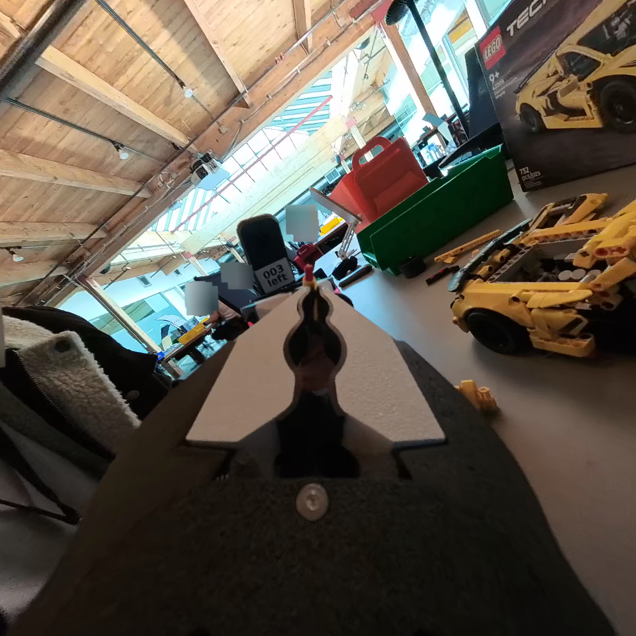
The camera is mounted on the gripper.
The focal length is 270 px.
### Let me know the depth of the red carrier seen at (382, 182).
around 103.3 cm

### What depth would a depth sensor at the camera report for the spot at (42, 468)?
around 28.4 cm

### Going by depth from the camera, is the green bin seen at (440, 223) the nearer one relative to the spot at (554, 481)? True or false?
false

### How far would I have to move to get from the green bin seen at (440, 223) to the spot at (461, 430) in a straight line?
around 54.6 cm

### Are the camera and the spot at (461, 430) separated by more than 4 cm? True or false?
true

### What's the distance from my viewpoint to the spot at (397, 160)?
around 102.1 cm

